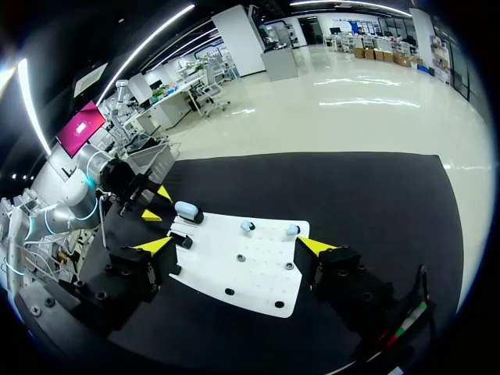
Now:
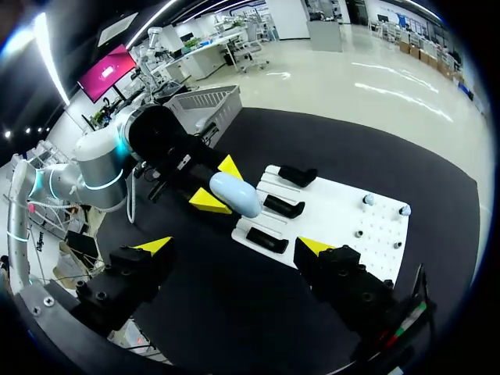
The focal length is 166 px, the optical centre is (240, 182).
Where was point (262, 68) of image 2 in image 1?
[223, 109]
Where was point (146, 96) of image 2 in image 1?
[119, 149]
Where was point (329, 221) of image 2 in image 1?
[216, 249]
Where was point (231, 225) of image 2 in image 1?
hidden
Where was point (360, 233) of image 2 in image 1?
[241, 257]
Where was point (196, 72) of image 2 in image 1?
[164, 121]
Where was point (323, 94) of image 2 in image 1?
[281, 124]
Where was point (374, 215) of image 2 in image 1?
[261, 239]
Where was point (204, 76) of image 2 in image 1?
[172, 125]
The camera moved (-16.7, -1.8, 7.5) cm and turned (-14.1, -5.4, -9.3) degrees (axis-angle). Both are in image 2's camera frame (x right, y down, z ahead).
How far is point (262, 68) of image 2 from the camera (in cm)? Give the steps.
Same point in image 1: (223, 109)
Lens distortion: too large to triangulate
Depth by eye ≈ 255.7 cm
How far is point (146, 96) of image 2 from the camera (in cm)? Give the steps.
Same point in image 1: (119, 149)
Lens distortion: too large to triangulate
Depth by eye ≈ 175.4 cm
